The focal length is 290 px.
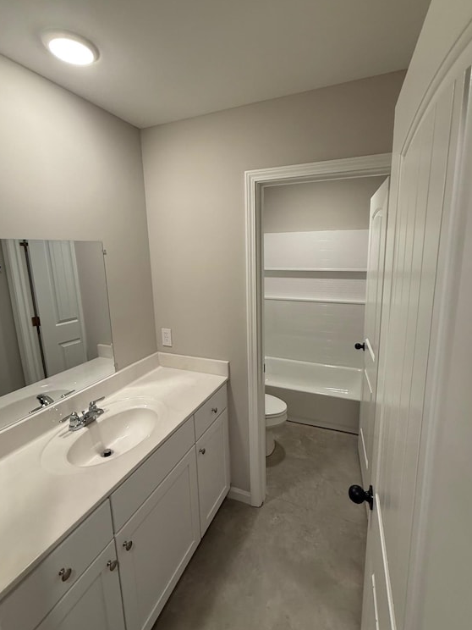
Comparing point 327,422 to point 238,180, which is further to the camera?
point 327,422

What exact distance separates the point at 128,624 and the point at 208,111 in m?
2.37

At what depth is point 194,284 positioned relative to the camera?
1.84 metres

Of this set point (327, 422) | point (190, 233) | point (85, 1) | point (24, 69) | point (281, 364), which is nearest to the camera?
point (85, 1)

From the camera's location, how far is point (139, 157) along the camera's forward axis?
5.83 feet

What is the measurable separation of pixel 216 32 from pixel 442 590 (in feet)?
5.07

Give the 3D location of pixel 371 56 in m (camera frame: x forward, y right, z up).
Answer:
(1.12, 0.57, 1.09)

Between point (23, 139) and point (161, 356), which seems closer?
point (23, 139)

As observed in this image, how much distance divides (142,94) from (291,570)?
8.42 feet

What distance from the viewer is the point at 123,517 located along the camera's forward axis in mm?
1091

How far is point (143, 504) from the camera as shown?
1.19 meters

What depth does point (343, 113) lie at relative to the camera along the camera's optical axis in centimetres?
133

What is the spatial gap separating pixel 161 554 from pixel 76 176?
1.82m

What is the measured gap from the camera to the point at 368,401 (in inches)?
73.6

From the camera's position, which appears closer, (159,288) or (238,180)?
(238,180)

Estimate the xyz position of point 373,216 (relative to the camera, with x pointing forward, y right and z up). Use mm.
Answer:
(1846, 921, 664)

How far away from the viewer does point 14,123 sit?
3.80 ft

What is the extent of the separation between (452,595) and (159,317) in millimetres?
1885

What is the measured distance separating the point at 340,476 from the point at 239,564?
950 mm

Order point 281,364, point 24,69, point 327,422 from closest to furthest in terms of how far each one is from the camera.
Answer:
point 24,69, point 327,422, point 281,364

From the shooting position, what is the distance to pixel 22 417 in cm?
128

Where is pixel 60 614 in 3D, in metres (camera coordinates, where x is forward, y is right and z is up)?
(0.88, -0.50, -0.85)

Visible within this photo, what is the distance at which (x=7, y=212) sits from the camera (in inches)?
46.1
